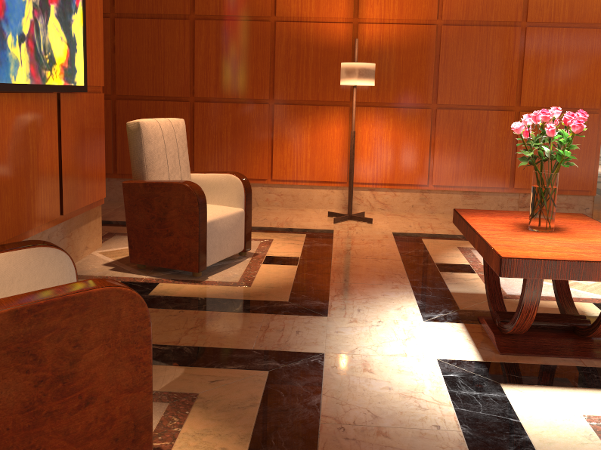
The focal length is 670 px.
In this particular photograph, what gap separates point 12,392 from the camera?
181 centimetres

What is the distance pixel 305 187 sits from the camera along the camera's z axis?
6.80 metres

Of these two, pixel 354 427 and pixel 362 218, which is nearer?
pixel 354 427

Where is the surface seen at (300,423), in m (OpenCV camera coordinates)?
(0.00, 0.71, 2.41)

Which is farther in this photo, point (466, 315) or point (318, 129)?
point (318, 129)

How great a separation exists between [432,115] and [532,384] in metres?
4.15

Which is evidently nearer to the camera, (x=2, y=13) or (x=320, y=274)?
(x=2, y=13)

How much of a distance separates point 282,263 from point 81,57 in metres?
1.87

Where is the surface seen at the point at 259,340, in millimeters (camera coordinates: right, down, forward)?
(-193, 544, 3194)

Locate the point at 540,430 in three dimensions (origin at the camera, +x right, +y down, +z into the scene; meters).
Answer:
(0.85, 0.73, 2.41)

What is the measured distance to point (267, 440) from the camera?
229 cm

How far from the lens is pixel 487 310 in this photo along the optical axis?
373 cm

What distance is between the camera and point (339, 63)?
21.3 ft

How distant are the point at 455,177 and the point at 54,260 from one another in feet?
16.0

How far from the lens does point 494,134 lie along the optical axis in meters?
6.52

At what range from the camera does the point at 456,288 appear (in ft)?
13.6

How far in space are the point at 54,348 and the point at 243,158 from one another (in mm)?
4974

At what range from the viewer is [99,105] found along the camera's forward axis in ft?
15.3

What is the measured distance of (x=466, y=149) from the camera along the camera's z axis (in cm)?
657

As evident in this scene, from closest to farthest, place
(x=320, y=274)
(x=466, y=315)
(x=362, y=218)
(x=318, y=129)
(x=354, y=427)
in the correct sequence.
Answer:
(x=354, y=427) < (x=466, y=315) < (x=320, y=274) < (x=362, y=218) < (x=318, y=129)

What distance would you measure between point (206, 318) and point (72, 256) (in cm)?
141

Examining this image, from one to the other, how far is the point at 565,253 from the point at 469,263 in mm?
1997

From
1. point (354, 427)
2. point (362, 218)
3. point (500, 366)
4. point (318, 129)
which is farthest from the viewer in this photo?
point (318, 129)
